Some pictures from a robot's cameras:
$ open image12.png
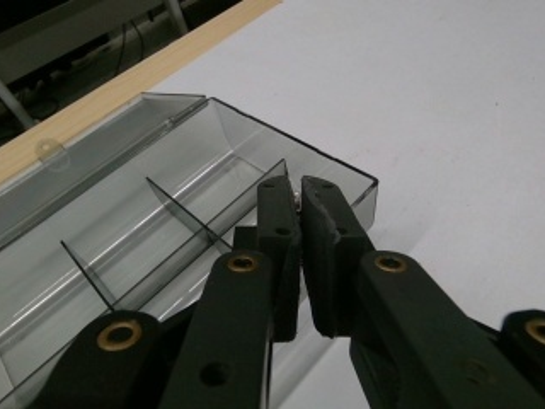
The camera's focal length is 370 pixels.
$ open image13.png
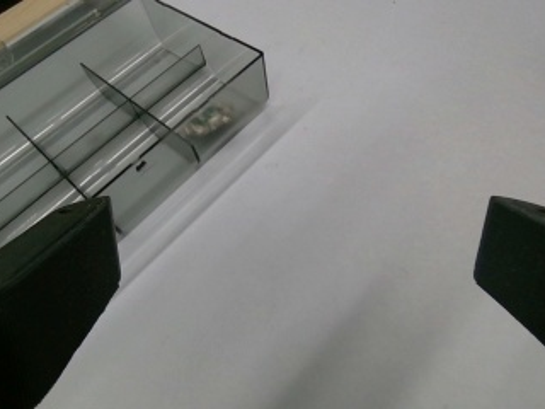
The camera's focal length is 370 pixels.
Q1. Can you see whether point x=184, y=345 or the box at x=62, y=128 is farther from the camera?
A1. the box at x=62, y=128

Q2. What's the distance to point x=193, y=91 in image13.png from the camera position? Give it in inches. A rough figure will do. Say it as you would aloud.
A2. ten inches

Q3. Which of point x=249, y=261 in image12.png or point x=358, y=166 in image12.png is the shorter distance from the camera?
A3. point x=249, y=261 in image12.png

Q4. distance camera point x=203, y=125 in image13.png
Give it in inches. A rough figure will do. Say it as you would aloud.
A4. eight inches

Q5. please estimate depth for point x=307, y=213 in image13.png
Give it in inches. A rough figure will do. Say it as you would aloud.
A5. eight inches

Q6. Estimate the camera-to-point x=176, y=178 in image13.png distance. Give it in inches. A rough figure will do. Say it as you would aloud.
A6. eight inches

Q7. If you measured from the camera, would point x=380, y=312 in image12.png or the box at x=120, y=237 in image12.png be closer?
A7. point x=380, y=312 in image12.png

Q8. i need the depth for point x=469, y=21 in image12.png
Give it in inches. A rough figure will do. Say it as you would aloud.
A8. twelve inches

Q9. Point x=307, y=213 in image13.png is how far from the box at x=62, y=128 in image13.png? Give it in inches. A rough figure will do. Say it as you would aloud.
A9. seven inches

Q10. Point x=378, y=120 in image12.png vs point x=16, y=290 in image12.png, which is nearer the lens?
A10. point x=16, y=290 in image12.png

